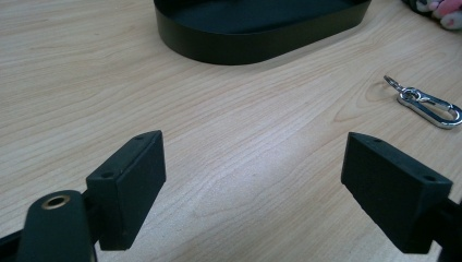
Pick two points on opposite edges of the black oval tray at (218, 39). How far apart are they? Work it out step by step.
Actual size ≈ 20.6 cm
Opposite edges: (159, 32), (339, 32)
Size in pixels = 339 − 159 = 180 px
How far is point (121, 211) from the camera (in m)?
0.065
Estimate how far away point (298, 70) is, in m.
0.227
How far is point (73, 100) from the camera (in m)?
0.180
